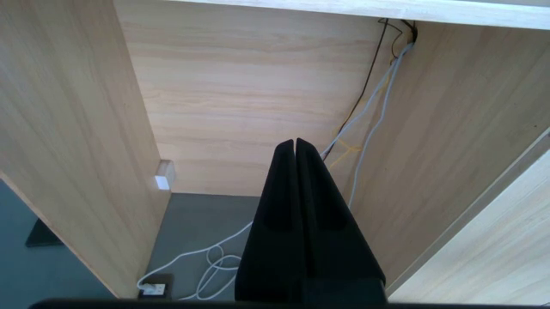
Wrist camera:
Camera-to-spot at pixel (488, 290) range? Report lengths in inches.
25.3 inches

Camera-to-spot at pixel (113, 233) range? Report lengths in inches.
29.9 inches

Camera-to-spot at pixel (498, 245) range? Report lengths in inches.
20.8 inches

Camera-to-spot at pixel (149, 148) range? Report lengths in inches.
36.9 inches

